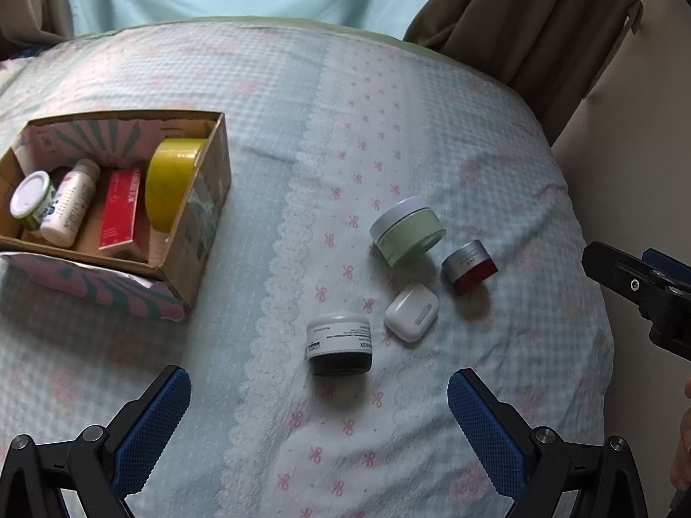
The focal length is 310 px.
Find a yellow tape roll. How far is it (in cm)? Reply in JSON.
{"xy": [174, 182], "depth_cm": 22.6}
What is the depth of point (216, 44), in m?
0.443
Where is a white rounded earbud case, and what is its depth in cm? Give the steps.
Position in the image: (411, 313)
Opposite edges: (395, 298), (430, 327)
Apparent size = √((430 - 395)² + (327 - 298)²) = 45 px
Real size ≈ 4.5 cm
Distance from the camera = focal length · real size / apparent size = 310 · 4.5 / 45 = 31.0 cm
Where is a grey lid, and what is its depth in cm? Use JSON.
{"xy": [399, 216], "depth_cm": 27.4}
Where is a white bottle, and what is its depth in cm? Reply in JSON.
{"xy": [70, 202], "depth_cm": 25.3}
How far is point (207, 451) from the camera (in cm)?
22.7
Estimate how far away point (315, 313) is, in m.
0.292
